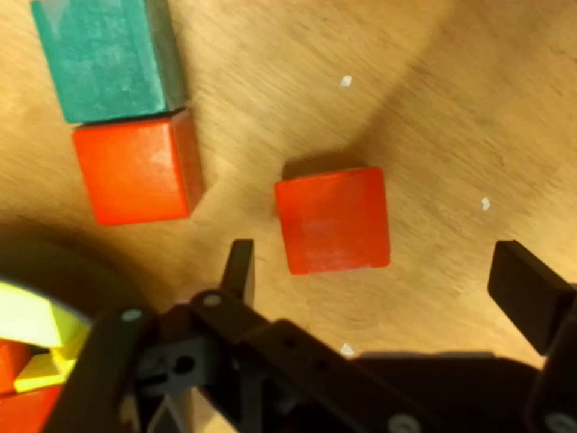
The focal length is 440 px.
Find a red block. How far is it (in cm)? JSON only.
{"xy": [335, 223], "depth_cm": 16.6}
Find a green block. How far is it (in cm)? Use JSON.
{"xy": [104, 57], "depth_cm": 14.6}
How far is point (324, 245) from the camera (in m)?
0.169
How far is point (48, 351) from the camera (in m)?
0.220
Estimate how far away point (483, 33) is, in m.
0.170
